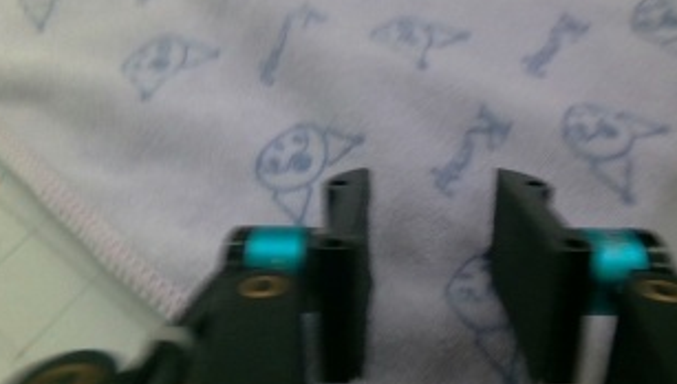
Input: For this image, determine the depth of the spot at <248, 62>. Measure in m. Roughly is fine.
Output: 0.15 meters.
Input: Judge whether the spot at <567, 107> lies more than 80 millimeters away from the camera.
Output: Yes.
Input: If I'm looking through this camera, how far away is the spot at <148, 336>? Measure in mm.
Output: 107 millimeters.
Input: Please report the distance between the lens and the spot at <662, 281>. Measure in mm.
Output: 65 millimeters.
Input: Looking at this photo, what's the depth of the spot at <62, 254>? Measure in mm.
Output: 125 millimeters.
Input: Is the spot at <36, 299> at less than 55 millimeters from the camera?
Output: No.
